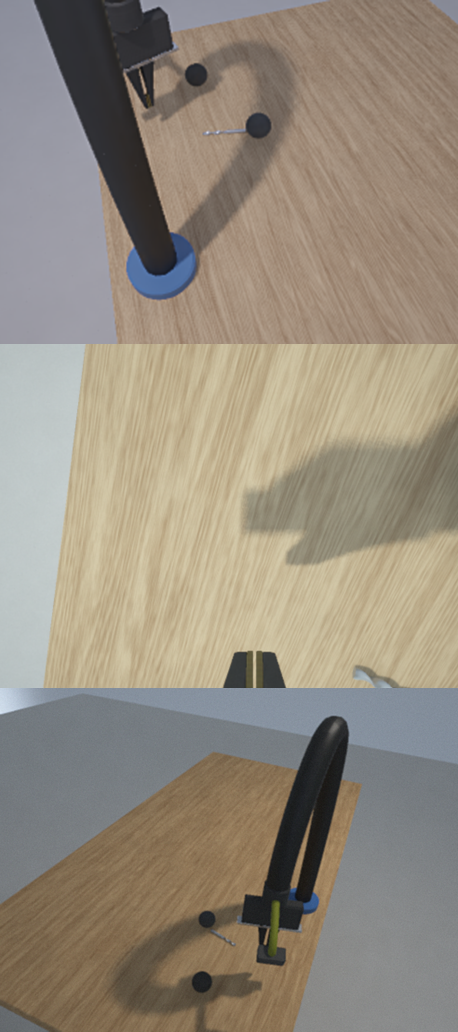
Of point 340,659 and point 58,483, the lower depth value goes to point 340,659.
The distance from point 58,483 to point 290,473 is 103 centimeters.
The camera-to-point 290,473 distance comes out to 16 centimeters.
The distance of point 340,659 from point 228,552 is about 10 centimeters.
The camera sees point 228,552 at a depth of 18 centimeters.
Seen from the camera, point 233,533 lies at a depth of 17 centimeters.
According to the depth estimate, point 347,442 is 15 centimeters from the camera.
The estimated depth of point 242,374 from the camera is 15 centimeters.
